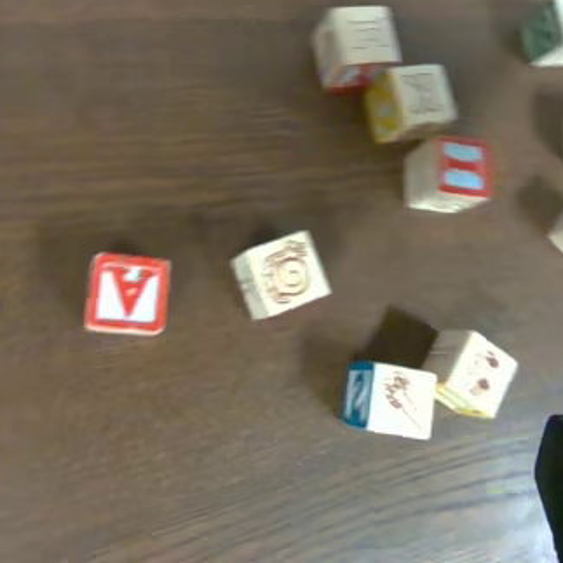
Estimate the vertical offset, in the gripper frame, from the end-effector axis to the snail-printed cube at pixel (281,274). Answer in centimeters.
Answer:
4.5 centimeters down
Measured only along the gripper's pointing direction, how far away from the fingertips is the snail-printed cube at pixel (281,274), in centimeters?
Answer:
about 14.5 centimeters
